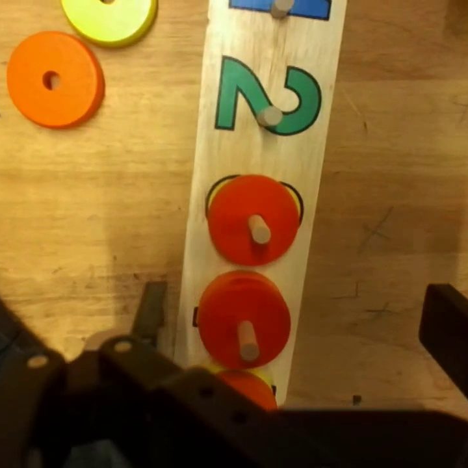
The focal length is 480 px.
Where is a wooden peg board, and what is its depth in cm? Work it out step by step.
Position in the image: (290, 155)
Edges: (191, 188), (317, 203)
Span in the image = sqrt((317 - 191)**2 + (203 - 188)**2) = 127 px
Real span ~ 5.3 cm
Distance = focal length * real span / span in the image = 480 * 5.3 / 127 = 20.0 cm
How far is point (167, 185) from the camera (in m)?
0.21
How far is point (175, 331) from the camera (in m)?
0.22
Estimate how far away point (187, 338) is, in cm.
21.2
